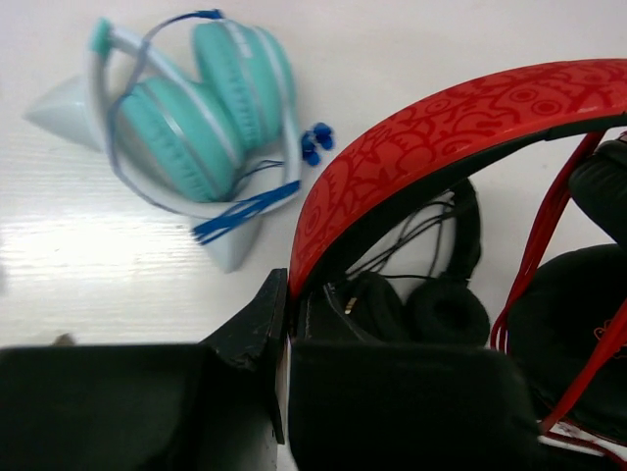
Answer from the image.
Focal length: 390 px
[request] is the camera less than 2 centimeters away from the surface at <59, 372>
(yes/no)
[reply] no
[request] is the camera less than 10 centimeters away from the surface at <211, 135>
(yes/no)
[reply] no
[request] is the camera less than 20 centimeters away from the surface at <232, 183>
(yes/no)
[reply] no
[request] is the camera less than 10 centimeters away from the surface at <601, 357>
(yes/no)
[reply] no
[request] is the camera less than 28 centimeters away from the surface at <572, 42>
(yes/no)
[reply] no
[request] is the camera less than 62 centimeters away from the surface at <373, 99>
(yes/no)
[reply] yes
